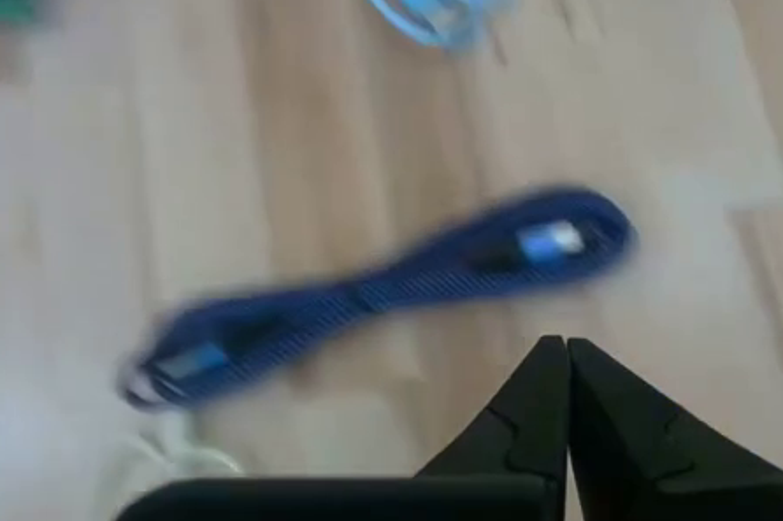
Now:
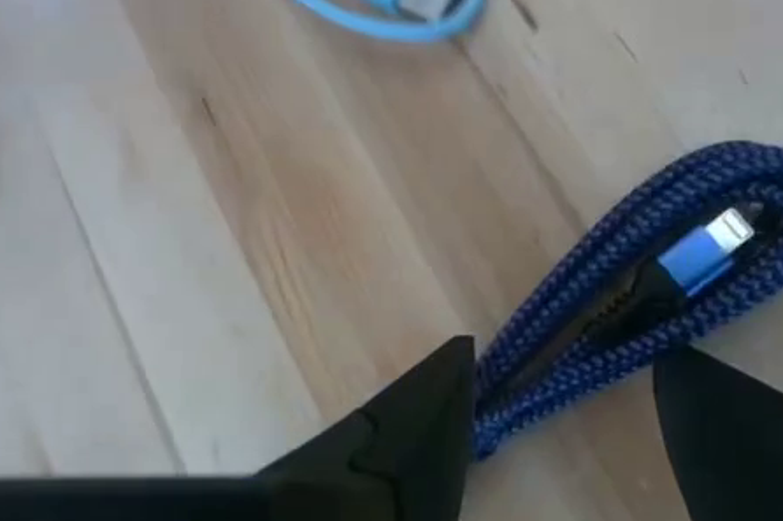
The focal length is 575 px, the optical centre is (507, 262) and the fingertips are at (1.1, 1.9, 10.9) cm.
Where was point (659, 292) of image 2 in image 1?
[513, 255]
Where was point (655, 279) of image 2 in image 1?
[514, 249]
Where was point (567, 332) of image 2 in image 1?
[452, 257]
